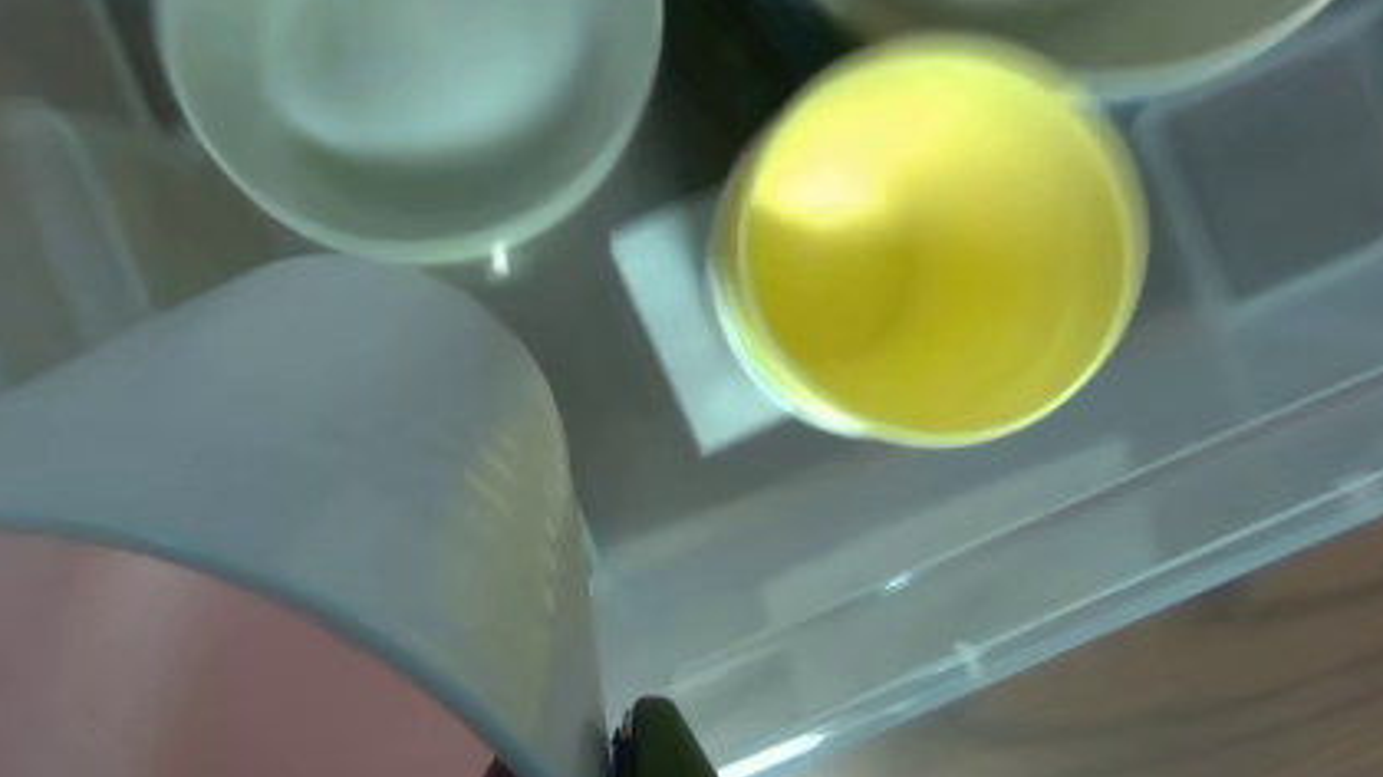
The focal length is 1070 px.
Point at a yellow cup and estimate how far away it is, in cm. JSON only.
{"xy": [933, 222], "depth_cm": 26.3}
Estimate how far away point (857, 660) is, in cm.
33.1
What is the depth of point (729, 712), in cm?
33.1
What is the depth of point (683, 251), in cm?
32.3
